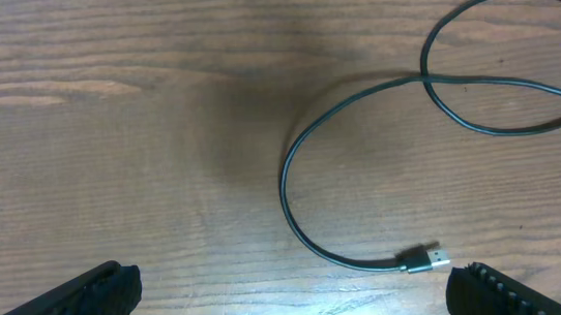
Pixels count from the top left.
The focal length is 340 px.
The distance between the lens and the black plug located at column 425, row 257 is 239 mm.
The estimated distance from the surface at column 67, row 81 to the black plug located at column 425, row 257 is 310 mm.
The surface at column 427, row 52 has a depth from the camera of 266 mm.
